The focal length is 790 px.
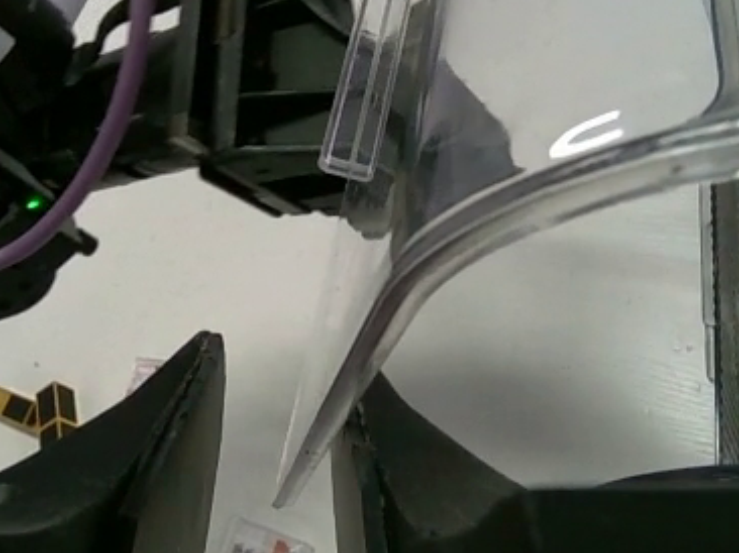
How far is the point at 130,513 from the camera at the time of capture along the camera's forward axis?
0.237ft

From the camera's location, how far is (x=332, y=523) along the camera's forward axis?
47.9 centimetres

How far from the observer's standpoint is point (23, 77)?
0.952ft

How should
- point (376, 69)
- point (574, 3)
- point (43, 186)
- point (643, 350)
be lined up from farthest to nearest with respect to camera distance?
1. point (643, 350)
2. point (574, 3)
3. point (43, 186)
4. point (376, 69)

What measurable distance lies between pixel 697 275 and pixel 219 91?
29.4 cm

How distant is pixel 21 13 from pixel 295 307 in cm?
32.1

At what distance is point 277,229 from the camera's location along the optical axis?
614mm

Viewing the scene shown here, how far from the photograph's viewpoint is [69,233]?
33.7 centimetres

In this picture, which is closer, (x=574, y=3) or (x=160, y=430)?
(x=160, y=430)

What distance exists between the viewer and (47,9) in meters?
0.29

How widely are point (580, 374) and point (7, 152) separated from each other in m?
0.32

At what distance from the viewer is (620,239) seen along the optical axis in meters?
0.47

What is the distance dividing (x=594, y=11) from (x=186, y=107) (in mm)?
198

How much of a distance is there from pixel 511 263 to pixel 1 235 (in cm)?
30.4

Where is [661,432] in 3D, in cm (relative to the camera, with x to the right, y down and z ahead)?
(14.8, 7.9, 41.4)

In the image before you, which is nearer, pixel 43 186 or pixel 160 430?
pixel 160 430

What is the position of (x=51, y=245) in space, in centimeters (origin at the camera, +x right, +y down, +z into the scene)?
(-13.8, -1.3, 33.3)

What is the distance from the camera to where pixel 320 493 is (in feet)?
1.62

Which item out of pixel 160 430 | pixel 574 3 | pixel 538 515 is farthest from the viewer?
pixel 574 3

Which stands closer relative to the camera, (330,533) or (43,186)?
(43,186)

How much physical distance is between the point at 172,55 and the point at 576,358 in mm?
282

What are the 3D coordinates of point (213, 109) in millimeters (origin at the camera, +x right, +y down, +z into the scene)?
(-54, -58, 270)

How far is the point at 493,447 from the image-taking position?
45.3cm
